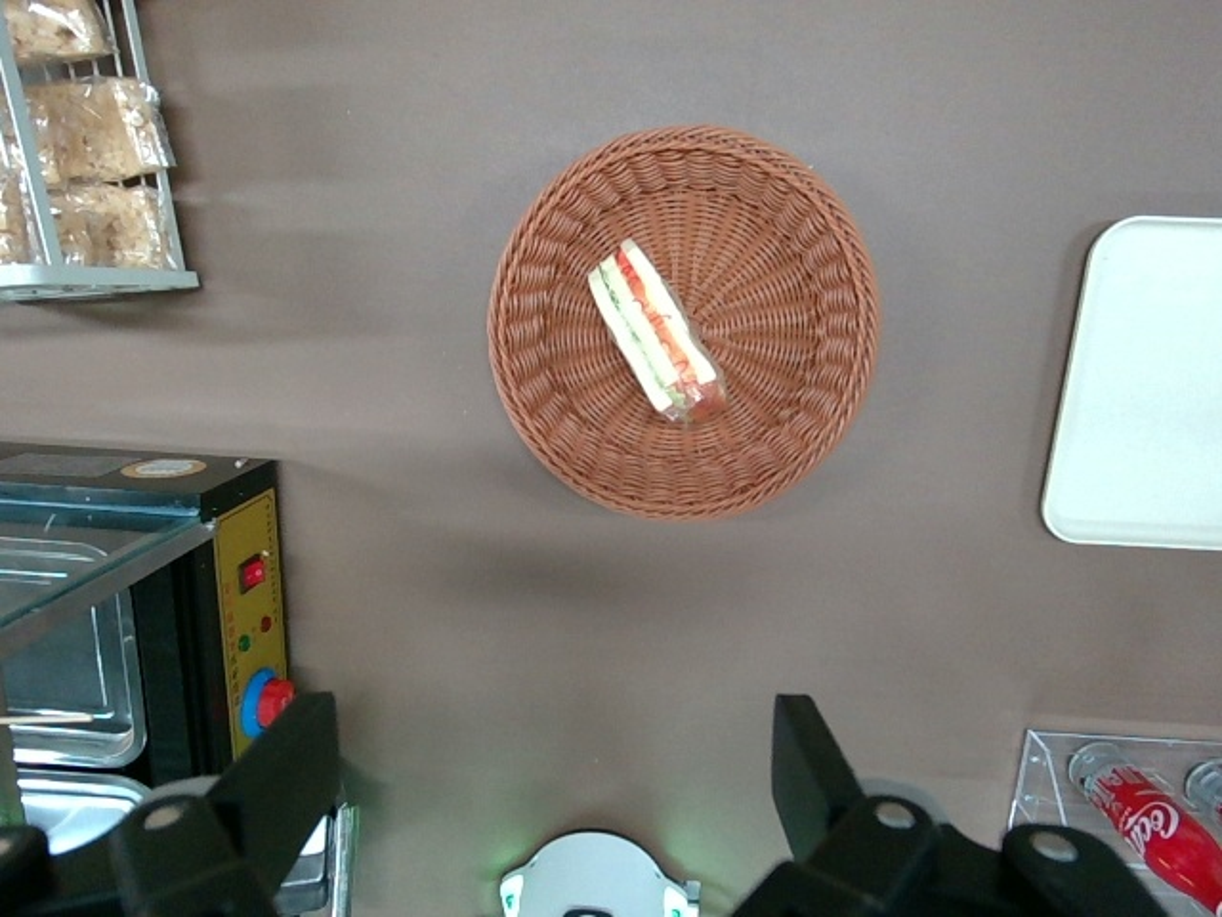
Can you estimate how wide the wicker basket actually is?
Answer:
29.1cm
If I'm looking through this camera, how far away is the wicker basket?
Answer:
57.8cm
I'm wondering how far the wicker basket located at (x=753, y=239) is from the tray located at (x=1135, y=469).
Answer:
37.6cm
